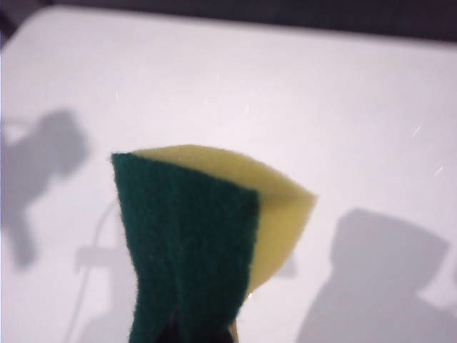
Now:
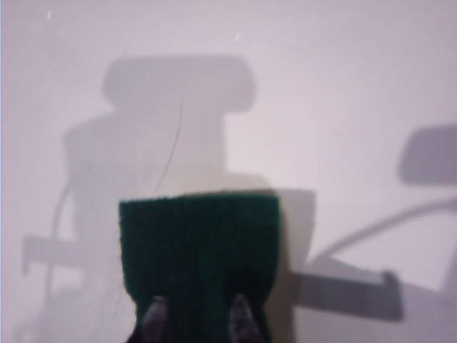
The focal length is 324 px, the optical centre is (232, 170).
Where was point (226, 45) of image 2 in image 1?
[217, 142]
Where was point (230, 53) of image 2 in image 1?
[219, 146]
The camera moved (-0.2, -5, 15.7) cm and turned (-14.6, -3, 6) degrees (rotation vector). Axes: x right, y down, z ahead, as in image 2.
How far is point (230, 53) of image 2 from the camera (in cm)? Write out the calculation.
In image 1: (219, 146)
Lens distortion: small
With the camera's turn undone = (219, 146) rotated by (14.6, 3, -6) degrees = (229, 60)
Parallax in y = 60 - 53 = 7 px, too small to triangulate
Depth by eye: about 17.1 cm
